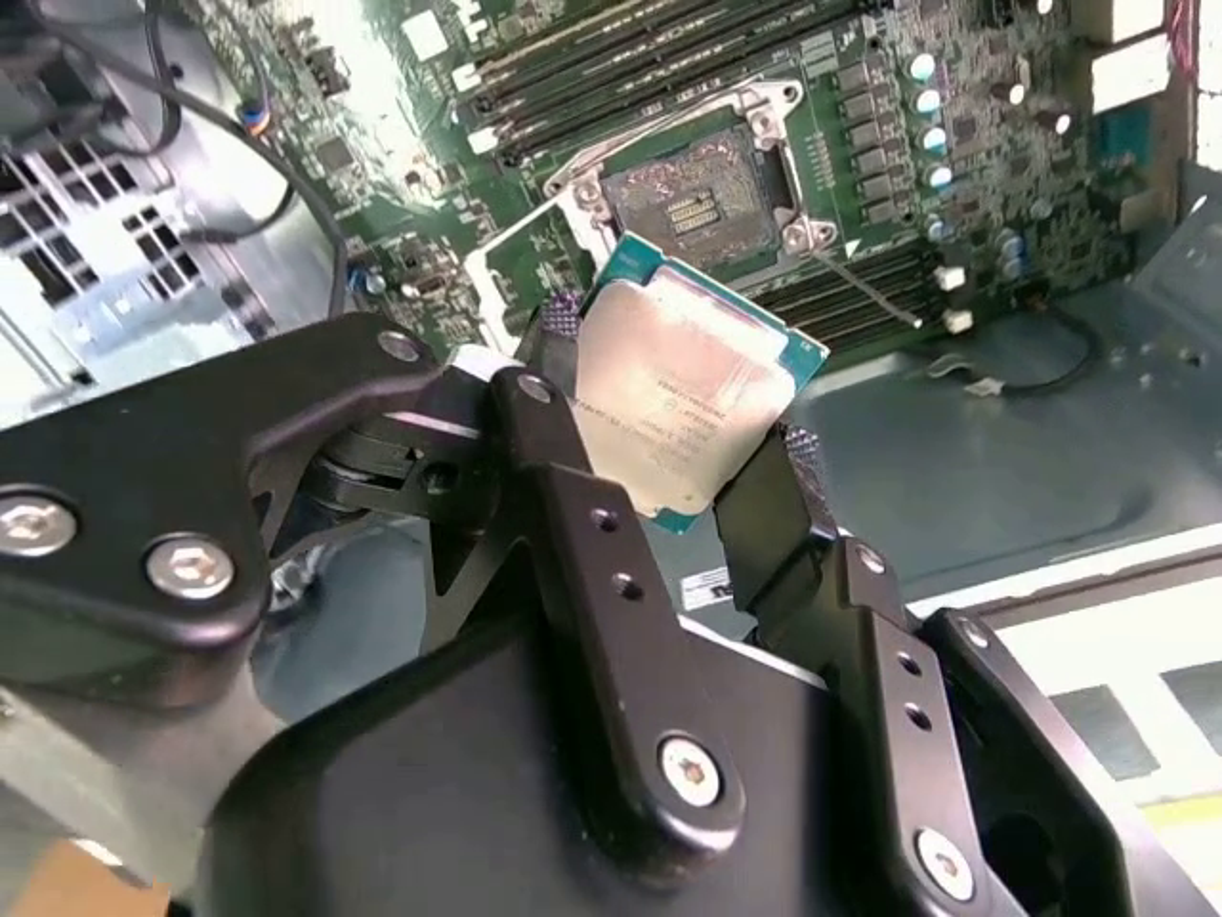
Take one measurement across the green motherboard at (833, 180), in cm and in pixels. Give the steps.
True size ≈ 31.6 cm
Opposite edges: (312, 180), (1138, 180)
Apparent size = 1138 - 312 = 826 px
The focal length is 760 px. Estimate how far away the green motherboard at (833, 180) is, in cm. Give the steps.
Distance from the camera = focal length * true size / apparent size = 760 * 31.6 / 826 = 29.1 cm
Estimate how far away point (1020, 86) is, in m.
0.264
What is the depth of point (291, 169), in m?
0.289
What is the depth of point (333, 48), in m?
0.272
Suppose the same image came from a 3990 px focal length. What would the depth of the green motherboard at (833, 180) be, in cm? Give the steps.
Distance from the camera = focal length * true size / apparent size = 3990 * 31.6 / 826 = 152.6 cm
